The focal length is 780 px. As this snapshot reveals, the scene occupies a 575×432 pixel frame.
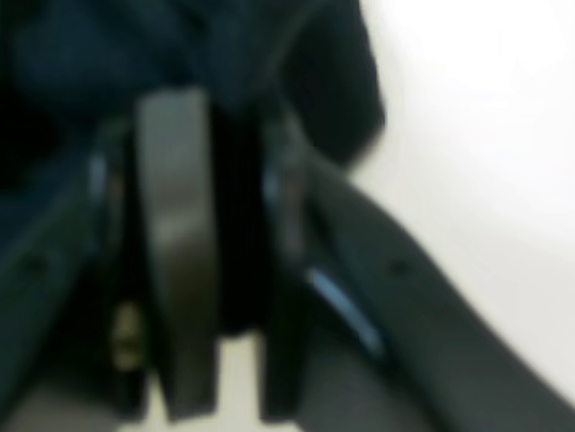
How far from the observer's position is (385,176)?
0.22 meters

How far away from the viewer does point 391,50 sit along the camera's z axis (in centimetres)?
22.6

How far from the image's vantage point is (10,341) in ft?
0.23

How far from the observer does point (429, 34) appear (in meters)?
0.23

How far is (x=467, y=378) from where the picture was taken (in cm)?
6.8

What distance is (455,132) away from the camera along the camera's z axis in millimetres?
221

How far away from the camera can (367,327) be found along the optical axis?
7.5 centimetres

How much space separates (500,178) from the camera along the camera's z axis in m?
0.22
